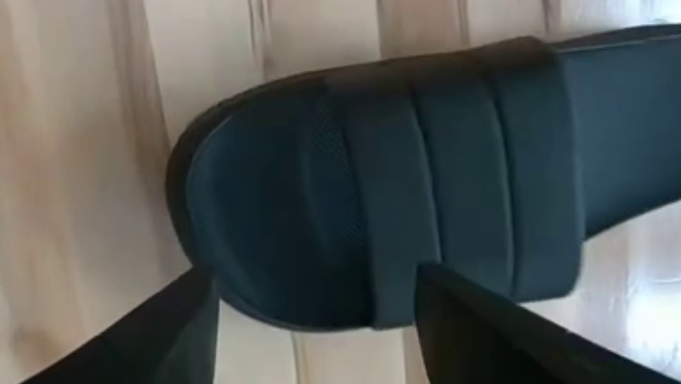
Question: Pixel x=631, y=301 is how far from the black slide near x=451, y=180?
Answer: Approx. 0.198 meters

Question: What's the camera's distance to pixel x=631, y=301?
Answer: Approx. 0.324 meters

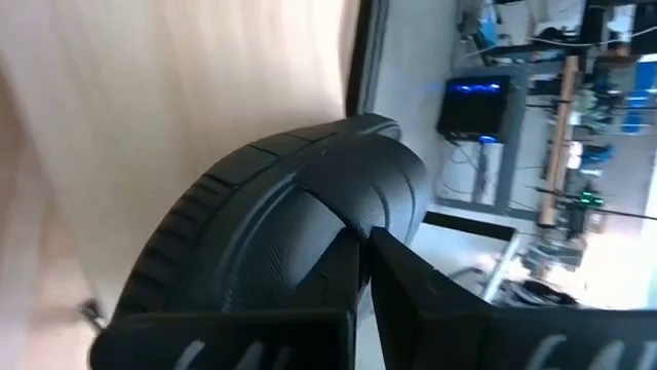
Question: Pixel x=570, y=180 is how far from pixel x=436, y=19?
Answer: Approx. 1.609 meters

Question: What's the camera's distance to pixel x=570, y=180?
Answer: Approx. 2.558 meters

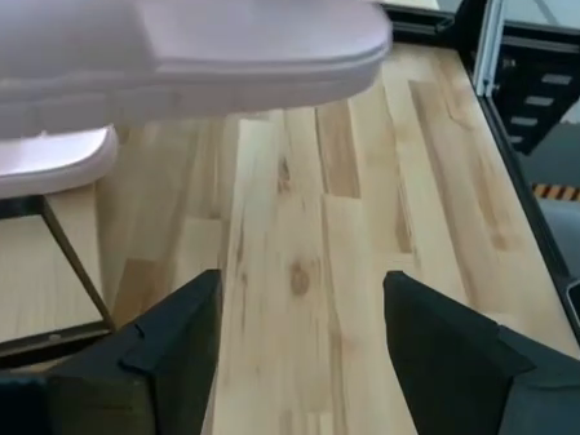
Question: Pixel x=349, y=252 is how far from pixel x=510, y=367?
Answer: Approx. 0.341 meters

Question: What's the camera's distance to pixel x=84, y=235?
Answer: Approx. 0.321 meters

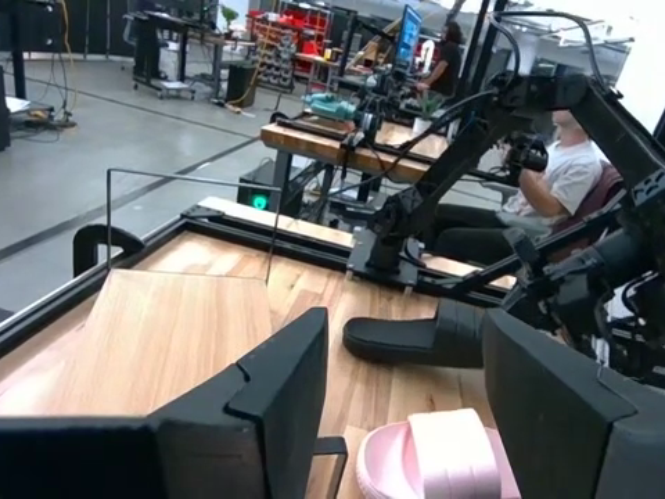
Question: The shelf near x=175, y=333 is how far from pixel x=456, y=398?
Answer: Approx. 0.350 meters

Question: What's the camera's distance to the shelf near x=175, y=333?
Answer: Approx. 0.521 meters

